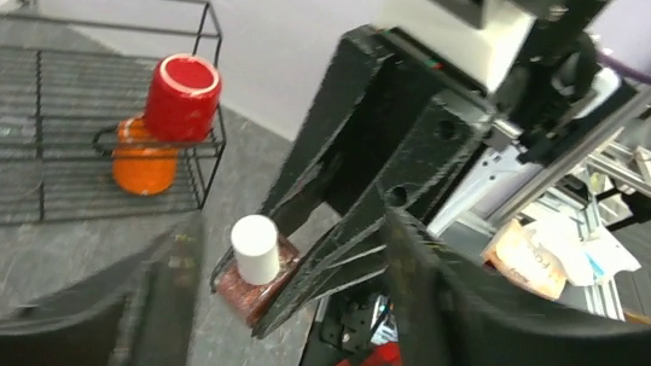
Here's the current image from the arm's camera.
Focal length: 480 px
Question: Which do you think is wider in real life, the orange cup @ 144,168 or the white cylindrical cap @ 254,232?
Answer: the orange cup

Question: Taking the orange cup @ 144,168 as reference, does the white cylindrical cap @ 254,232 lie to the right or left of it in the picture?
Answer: right

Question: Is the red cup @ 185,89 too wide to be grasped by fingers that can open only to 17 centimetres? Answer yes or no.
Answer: no

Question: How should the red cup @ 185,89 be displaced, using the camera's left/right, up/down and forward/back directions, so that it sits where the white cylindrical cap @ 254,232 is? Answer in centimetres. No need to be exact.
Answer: right 12 centimetres, down 11 centimetres, back 39 centimetres

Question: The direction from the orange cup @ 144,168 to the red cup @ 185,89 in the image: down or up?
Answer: up

